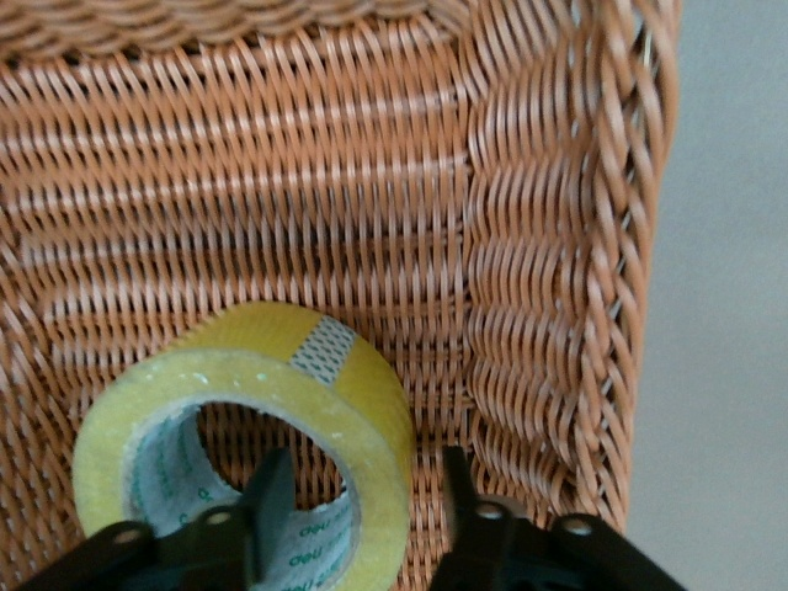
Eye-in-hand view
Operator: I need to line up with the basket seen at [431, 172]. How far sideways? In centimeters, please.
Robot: right 2.3
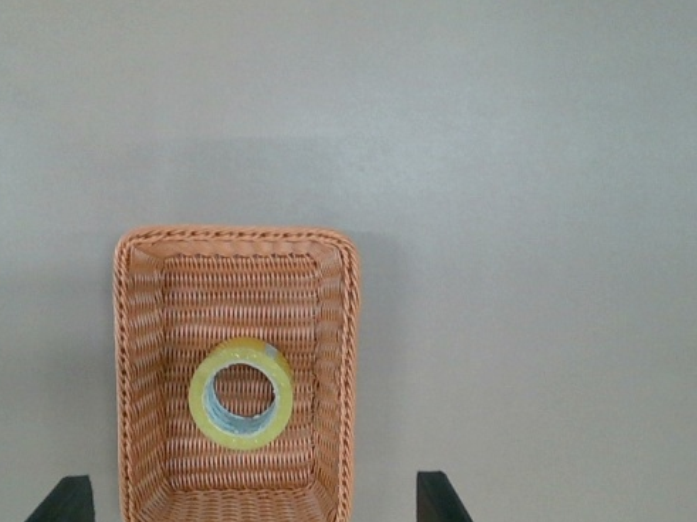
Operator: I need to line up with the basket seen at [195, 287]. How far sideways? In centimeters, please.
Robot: left 9.0
